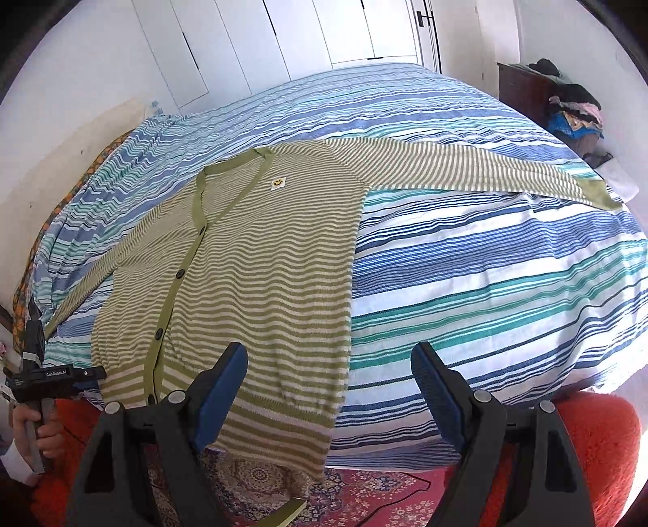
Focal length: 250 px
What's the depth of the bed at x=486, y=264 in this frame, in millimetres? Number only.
190
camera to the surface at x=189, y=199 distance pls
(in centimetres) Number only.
44.8
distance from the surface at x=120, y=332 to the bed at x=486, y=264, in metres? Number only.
0.442
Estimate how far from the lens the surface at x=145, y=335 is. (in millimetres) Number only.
234
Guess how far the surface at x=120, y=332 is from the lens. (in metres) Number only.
0.250
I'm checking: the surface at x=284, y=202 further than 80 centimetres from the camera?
no
